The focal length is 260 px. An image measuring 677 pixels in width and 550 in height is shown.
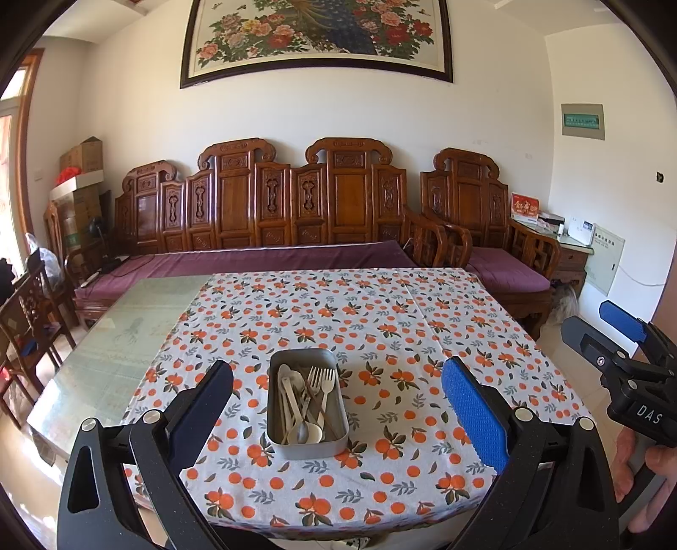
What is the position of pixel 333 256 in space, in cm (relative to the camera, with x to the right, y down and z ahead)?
(-2.6, -16.6, 136.4)

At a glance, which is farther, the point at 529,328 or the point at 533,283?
the point at 529,328

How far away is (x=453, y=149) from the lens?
55.60 inches

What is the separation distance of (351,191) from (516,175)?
4.228 ft

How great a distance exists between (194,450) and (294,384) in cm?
41.1

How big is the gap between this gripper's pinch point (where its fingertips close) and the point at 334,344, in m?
0.470

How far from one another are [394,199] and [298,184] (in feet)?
1.937

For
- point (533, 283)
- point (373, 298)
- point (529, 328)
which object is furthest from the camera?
point (529, 328)

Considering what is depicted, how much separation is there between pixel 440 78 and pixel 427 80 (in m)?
0.091

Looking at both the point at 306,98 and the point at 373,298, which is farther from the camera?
the point at 306,98

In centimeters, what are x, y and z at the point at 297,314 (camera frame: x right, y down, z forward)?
(-11.1, 7.4, 69.8)

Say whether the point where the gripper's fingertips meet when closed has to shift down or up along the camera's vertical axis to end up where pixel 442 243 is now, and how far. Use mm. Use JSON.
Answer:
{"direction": "up", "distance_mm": 220}

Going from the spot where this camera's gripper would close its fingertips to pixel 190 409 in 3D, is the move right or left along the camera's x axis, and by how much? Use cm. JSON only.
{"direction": "left", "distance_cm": 5.2}

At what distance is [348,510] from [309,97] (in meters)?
1.797

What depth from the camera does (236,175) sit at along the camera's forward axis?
141.5 cm

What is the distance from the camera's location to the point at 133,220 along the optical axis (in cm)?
142.5

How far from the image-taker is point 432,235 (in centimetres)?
113.6

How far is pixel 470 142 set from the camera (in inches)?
55.70

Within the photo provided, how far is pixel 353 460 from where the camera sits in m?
0.339

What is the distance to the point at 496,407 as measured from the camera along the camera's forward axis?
7.2 centimetres

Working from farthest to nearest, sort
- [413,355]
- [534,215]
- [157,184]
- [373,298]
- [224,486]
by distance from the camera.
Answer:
[534,215]
[157,184]
[373,298]
[413,355]
[224,486]

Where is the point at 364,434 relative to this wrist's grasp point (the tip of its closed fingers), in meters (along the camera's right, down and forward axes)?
(0.044, 0.210, 0.254)

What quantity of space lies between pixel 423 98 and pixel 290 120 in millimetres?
867

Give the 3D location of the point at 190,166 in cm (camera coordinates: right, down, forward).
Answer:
(-98.5, -81.2, 139.5)

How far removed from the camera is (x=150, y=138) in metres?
1.256

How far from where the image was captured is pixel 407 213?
145.4 centimetres

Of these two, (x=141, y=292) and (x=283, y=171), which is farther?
(x=283, y=171)
